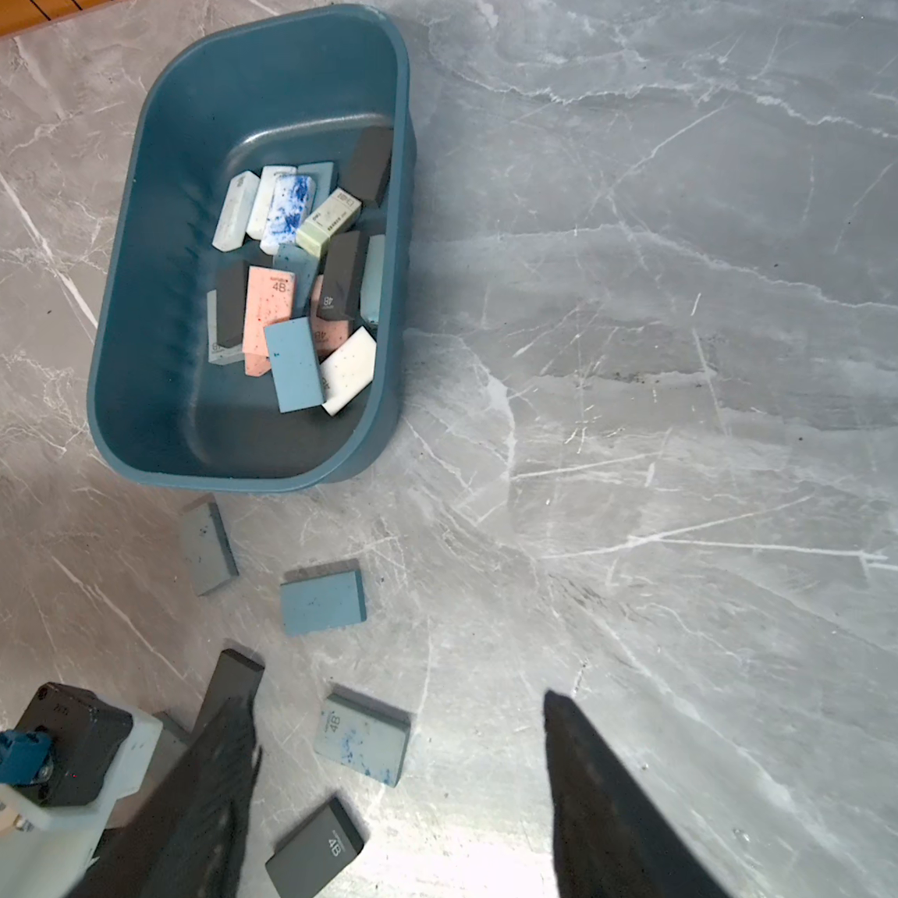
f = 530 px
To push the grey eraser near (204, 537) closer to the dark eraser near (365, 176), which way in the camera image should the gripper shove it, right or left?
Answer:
Right.
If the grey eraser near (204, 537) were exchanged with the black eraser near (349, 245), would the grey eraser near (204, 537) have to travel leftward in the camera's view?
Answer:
No.
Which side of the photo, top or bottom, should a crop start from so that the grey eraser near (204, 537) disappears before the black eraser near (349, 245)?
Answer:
Bottom.
